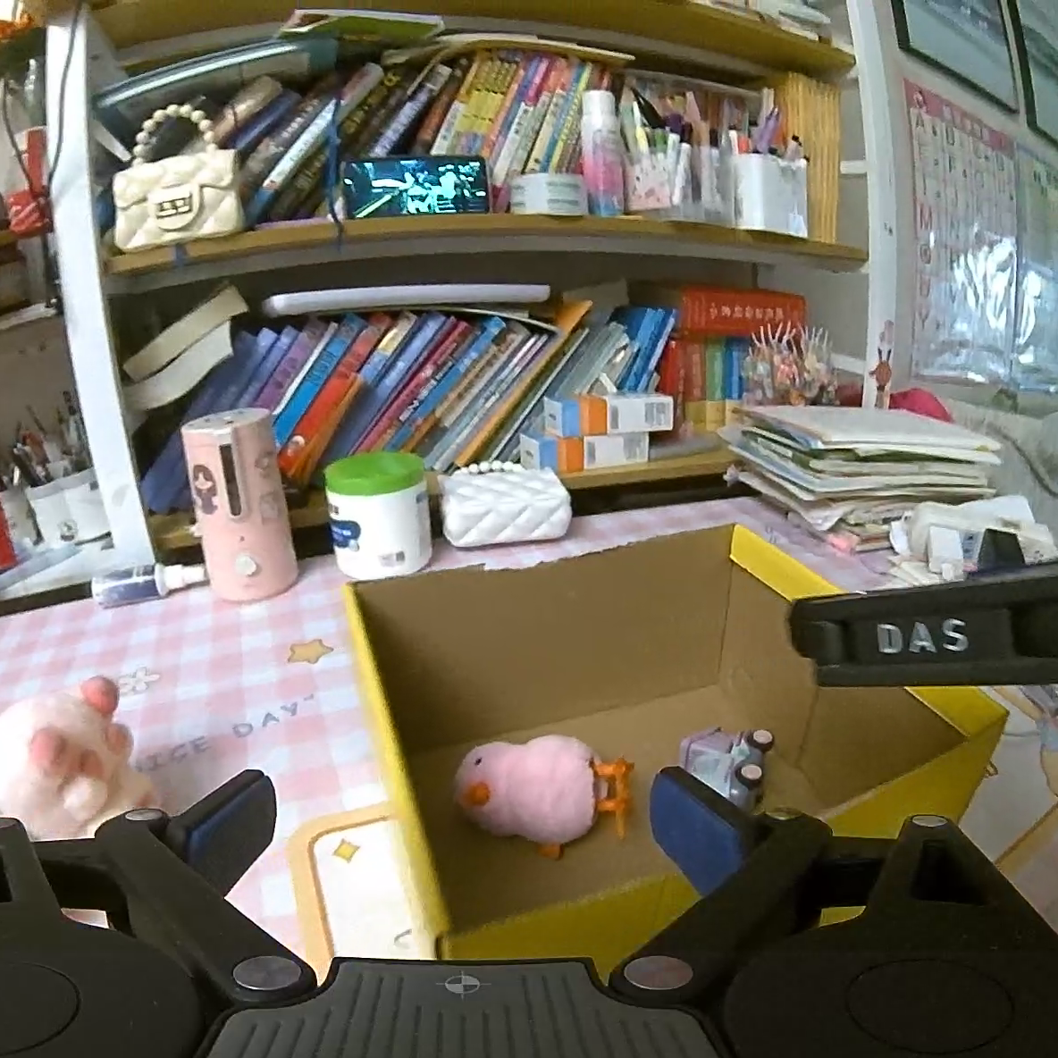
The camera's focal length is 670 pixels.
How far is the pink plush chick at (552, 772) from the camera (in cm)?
33.2
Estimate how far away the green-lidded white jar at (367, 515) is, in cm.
61.0
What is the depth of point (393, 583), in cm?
34.7
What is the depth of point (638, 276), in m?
0.813
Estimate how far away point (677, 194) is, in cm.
59.3
